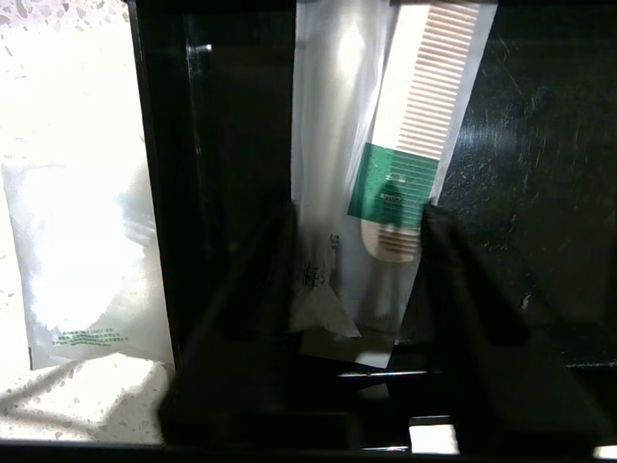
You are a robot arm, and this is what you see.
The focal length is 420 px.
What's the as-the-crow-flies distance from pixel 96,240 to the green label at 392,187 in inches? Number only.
4.6
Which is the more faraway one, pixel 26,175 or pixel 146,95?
pixel 26,175
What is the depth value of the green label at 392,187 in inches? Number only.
6.2
